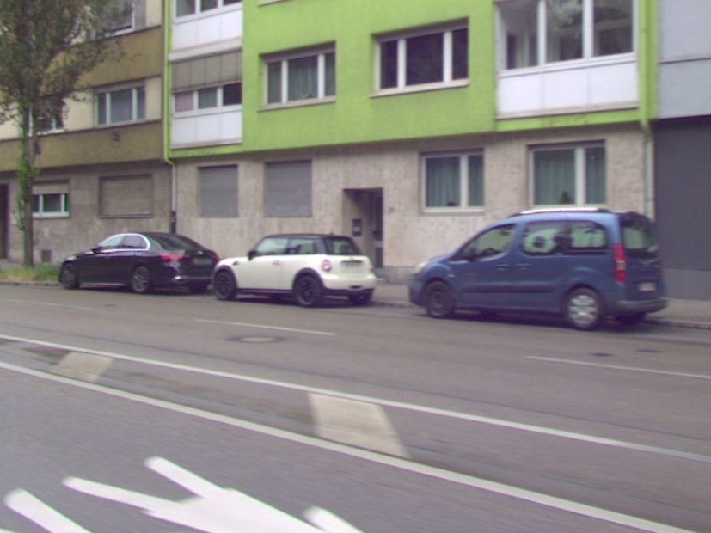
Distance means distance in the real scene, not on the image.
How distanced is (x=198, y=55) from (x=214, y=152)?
2.86 meters

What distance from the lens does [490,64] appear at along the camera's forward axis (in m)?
18.5

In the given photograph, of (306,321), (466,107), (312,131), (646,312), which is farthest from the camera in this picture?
(312,131)

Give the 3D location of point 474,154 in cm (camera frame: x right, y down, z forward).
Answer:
(273, -251, 1946)

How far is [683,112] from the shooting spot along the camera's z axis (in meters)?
15.8

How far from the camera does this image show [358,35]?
69.1ft

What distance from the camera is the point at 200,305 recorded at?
744 inches

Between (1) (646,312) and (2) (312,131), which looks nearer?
(1) (646,312)

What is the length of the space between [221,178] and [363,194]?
5.30 m

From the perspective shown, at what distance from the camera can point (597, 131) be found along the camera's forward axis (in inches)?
680

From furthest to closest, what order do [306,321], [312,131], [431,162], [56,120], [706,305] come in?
[56,120], [312,131], [431,162], [706,305], [306,321]

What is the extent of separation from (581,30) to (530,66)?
55.0 inches

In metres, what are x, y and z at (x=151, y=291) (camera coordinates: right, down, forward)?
(-4.58, 0.54, 19.88)

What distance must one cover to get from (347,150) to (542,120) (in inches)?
230

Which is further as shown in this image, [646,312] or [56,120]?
[56,120]

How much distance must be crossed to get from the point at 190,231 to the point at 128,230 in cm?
325

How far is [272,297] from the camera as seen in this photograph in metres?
17.2

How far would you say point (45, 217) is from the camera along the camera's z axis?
107 feet

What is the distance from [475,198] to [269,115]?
6.59 meters

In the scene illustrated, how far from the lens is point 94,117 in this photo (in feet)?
96.0

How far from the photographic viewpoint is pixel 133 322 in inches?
548

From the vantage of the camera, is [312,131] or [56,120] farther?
[56,120]

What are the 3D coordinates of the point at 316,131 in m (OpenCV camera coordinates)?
(-0.97, -3.42, 22.11)
